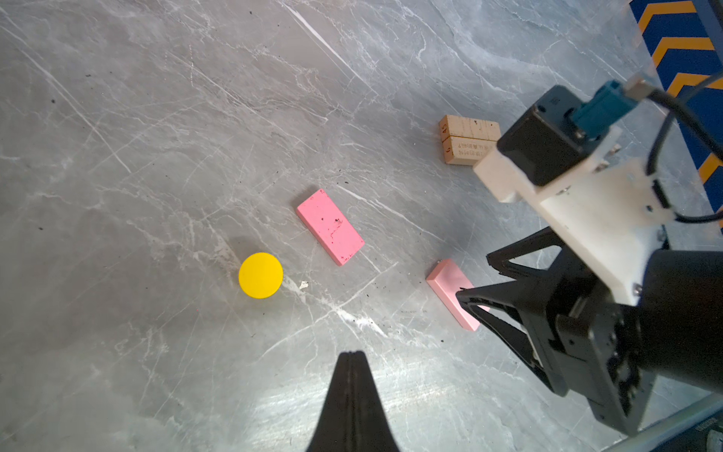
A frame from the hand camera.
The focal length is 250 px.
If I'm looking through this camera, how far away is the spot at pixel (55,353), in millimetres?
~163 millimetres.

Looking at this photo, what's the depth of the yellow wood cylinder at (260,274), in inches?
~7.1 inches.

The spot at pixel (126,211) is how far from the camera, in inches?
~7.5 inches.

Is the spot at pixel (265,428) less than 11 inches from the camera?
Yes.

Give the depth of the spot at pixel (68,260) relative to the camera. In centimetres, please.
~17.5 centimetres.

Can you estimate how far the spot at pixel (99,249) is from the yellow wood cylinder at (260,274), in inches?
~4.6 inches.

